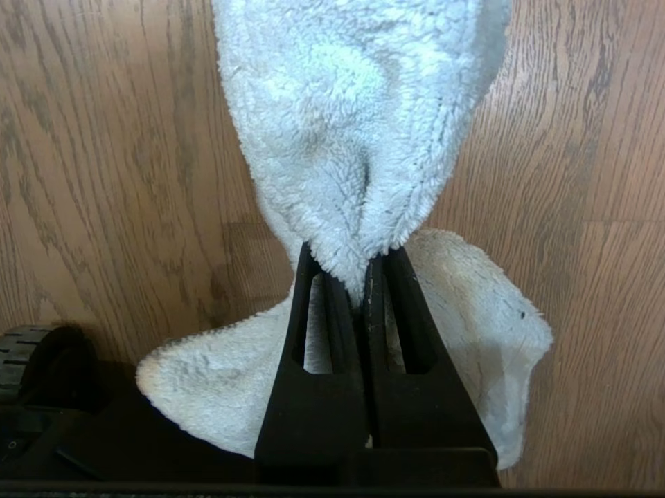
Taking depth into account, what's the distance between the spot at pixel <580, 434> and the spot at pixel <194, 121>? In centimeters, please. ~62.0 cm
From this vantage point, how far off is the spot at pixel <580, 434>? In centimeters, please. I'd say 60.1 cm.
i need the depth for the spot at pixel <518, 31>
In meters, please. Somewhere near 0.411 m.
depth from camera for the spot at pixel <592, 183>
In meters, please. Its depth is about 0.468 m.
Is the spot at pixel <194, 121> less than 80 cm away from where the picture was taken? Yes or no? yes
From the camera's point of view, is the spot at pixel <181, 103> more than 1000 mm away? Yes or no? no
